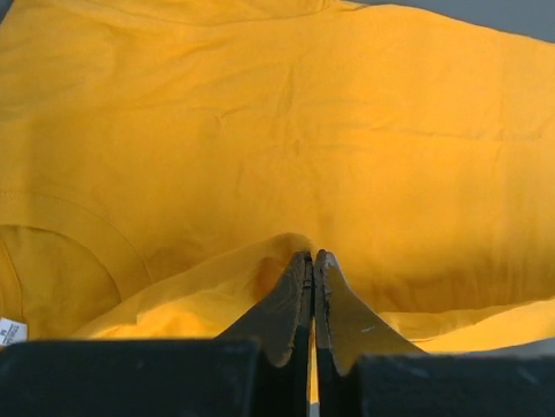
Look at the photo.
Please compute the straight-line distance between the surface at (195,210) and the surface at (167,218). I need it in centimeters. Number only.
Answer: 1.8
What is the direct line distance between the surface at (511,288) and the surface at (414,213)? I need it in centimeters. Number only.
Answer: 17.7
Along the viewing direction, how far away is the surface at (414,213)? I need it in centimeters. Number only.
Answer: 39.7
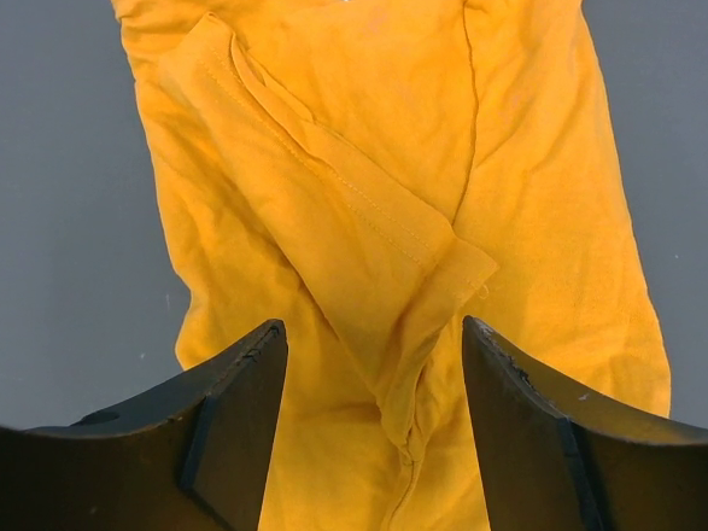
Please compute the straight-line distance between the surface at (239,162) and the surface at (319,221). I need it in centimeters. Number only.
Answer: 3.8
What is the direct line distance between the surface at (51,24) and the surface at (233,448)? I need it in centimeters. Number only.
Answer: 22.3
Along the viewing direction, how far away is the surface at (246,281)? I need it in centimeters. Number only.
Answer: 18.1
